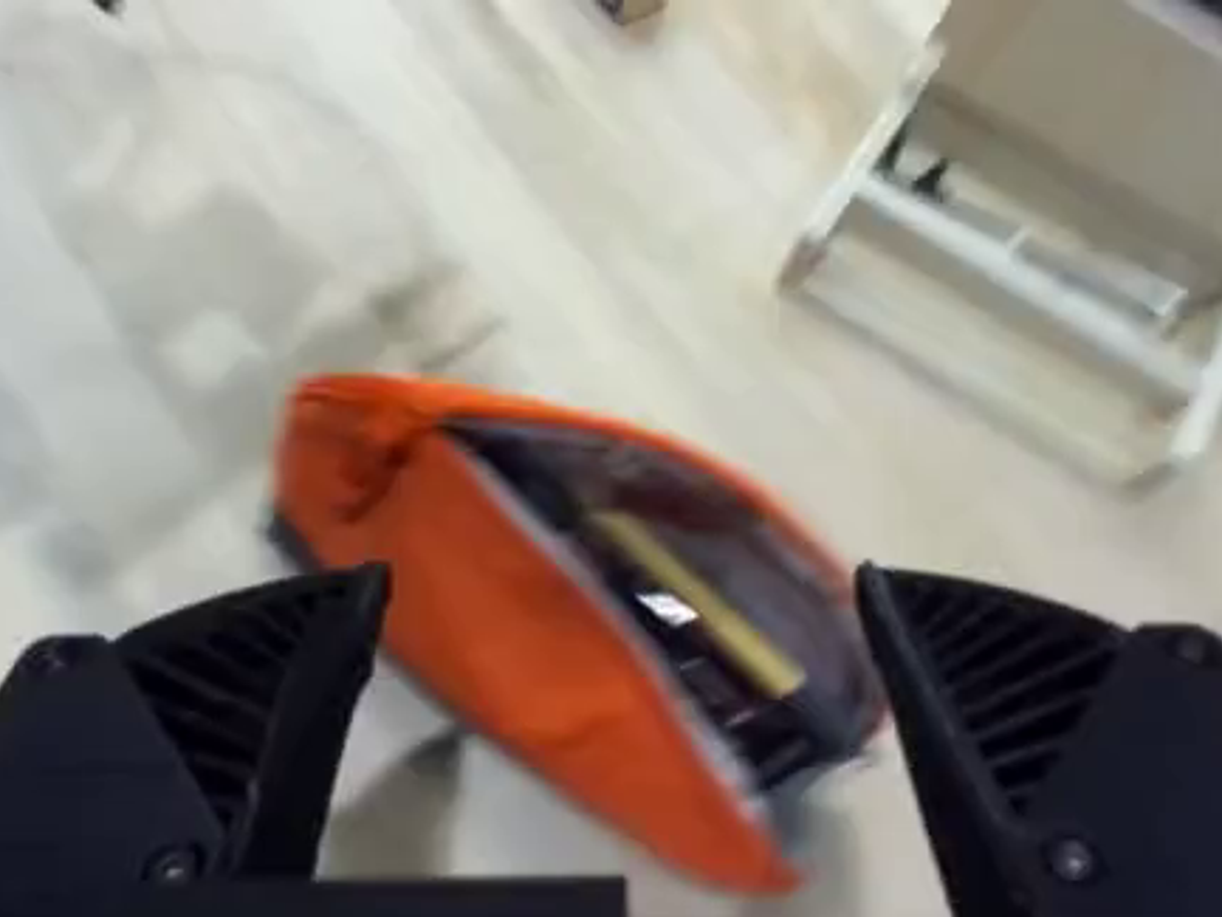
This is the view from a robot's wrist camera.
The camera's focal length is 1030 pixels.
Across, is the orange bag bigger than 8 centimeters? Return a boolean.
True

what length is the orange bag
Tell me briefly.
Estimated 22 centimeters.

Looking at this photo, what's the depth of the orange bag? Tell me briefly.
31 centimeters or so.

